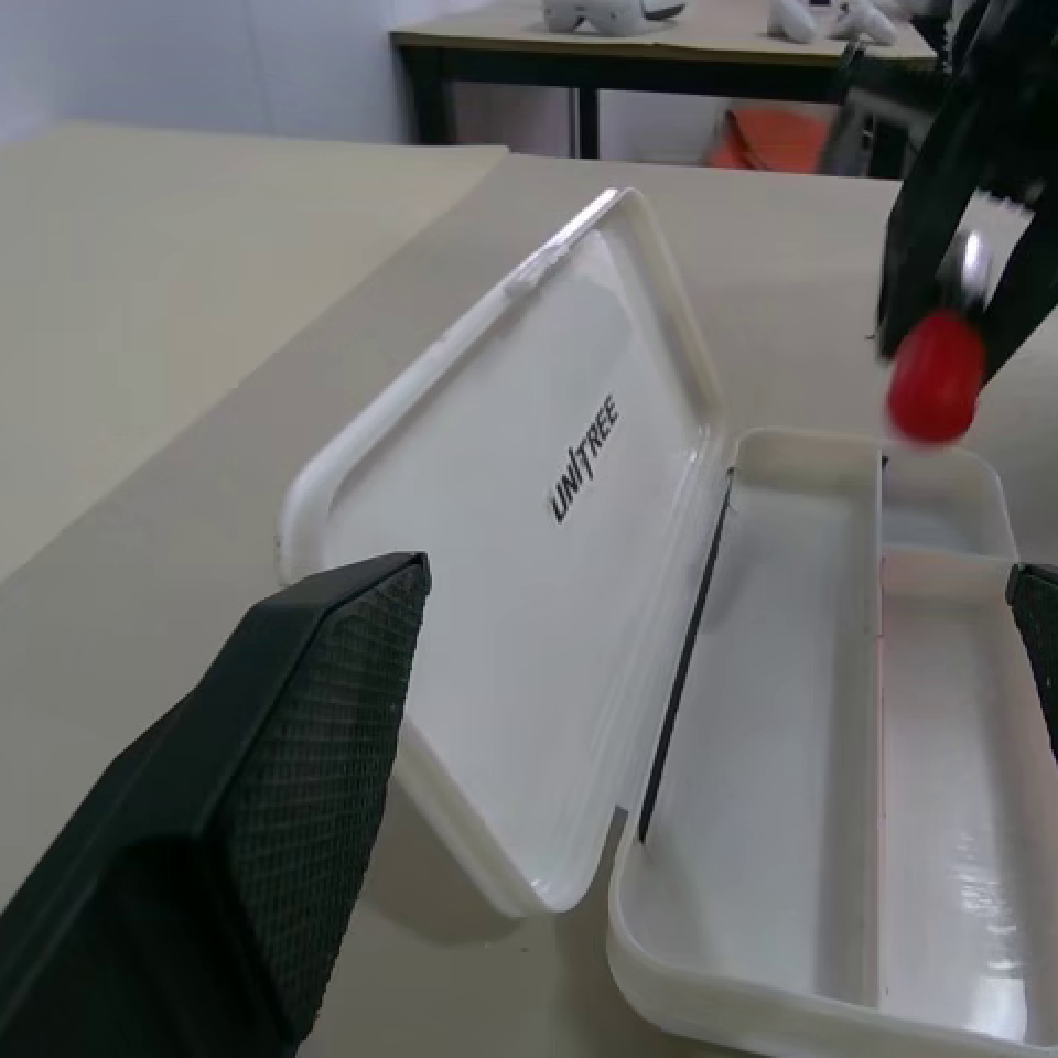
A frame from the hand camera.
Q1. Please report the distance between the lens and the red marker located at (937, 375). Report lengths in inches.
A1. 7.7

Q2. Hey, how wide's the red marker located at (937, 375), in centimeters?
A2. 1.9

